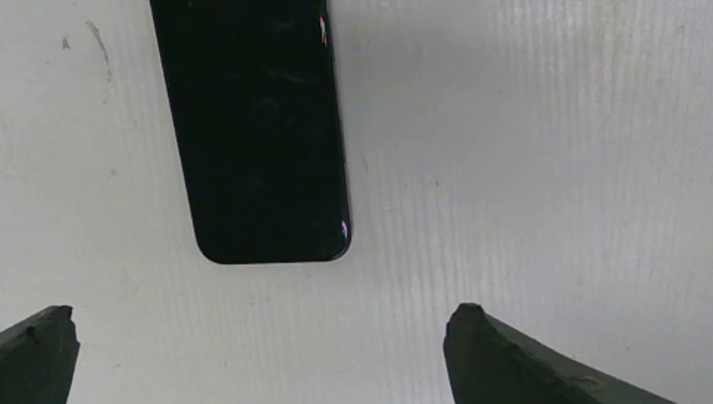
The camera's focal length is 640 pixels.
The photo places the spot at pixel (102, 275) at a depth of 30.2 centimetres.
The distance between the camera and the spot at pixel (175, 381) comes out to 31.4 centimetres.
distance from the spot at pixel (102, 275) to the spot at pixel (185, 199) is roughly 6.5 centimetres
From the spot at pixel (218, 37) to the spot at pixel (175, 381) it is 17.5 centimetres.
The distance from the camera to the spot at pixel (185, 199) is 28.5 centimetres.
